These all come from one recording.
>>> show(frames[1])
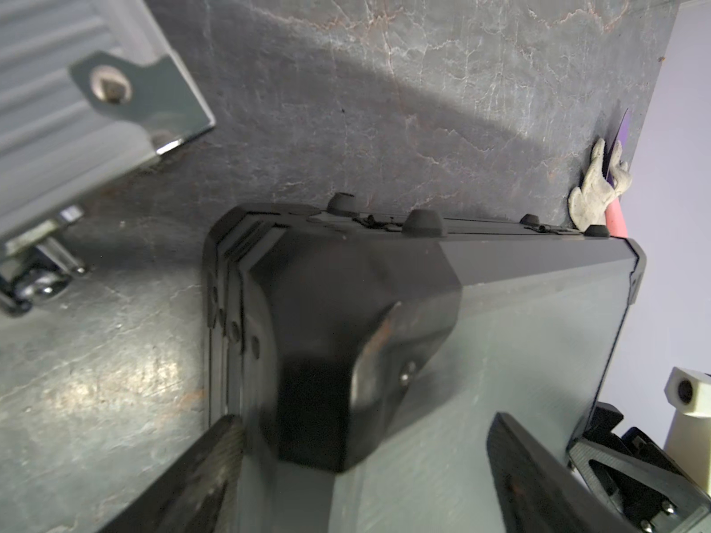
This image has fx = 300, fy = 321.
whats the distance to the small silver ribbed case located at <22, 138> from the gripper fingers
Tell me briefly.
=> 10.3 cm from the fingertips.
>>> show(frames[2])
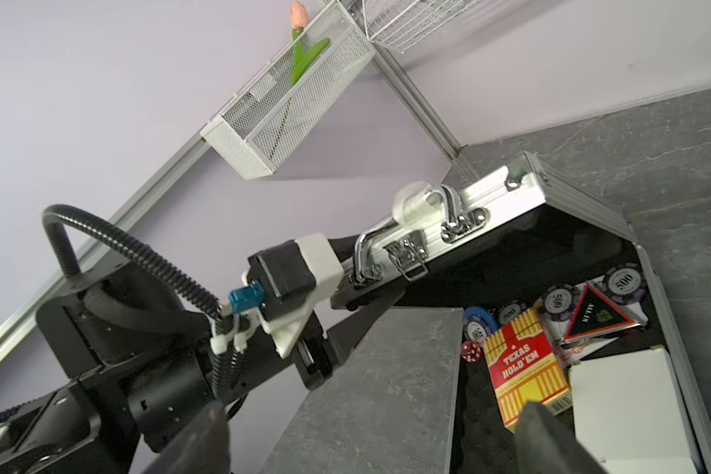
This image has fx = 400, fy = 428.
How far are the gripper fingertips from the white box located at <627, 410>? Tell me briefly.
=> Something like 25.1 cm.
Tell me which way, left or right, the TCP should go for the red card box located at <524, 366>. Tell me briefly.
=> right
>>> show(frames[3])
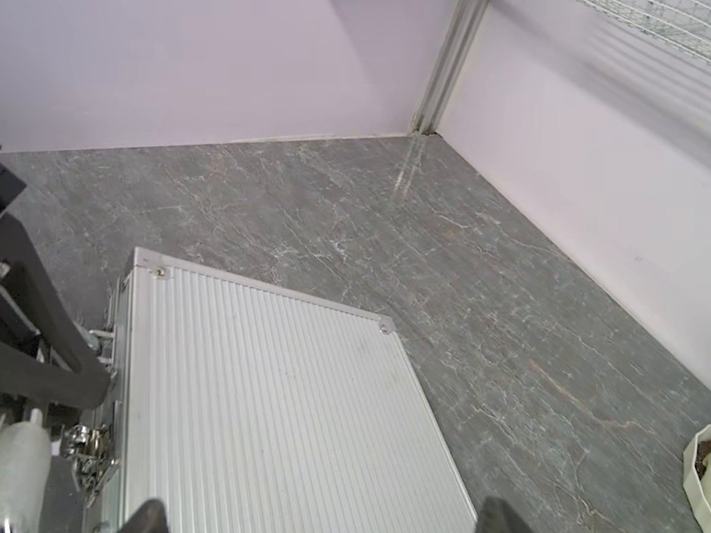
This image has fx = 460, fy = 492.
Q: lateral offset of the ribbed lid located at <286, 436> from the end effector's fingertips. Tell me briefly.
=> About 2.4 cm left, I think.
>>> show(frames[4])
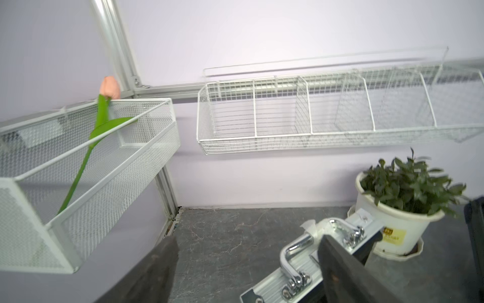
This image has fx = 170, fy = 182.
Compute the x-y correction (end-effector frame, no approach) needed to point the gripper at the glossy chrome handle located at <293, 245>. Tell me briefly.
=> Shift 5.4 cm right and 8.6 cm down.
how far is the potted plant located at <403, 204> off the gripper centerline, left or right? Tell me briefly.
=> 33.6 cm right or so.
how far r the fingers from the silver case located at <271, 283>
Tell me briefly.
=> The gap is 11.2 cm.
